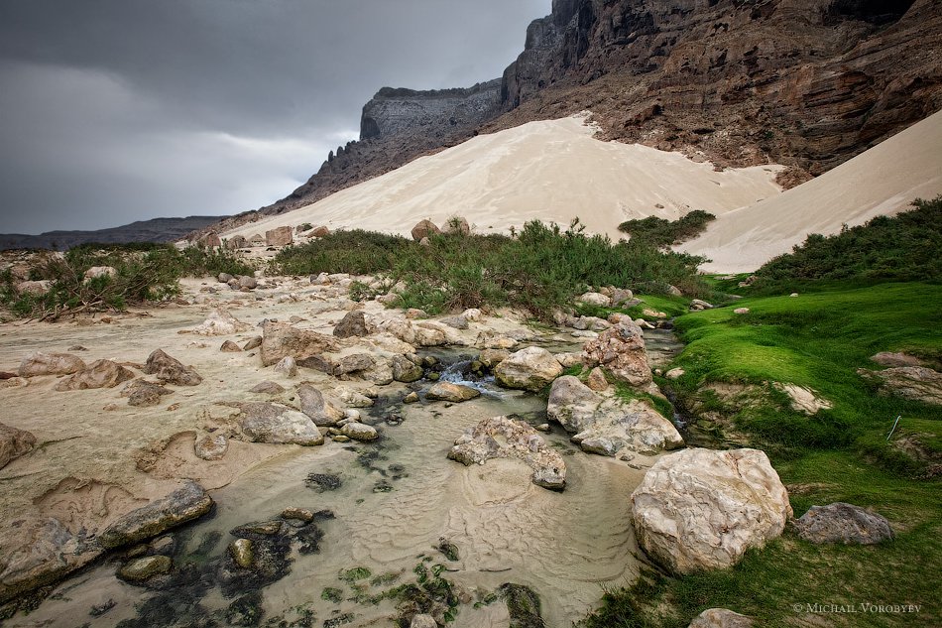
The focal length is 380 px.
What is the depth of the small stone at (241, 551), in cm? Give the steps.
Edge pixels: (242, 538), (242, 568)
True size ≈ 22.1 cm
Apparent size = 568 - 538 = 30 px
Distance from the camera = focal length × true size / apparent size = 380 × 22.1 / 30 = 279.9 cm
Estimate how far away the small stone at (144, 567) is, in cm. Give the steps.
Edge pixels: (117, 577), (172, 559)
True size ≈ 38.9 cm
Apparent size = √((172 - 117)² + (577 - 559)²) = 58 px
Distance from the camera = focal length × true size / apparent size = 380 × 38.9 / 58 = 254.9 cm
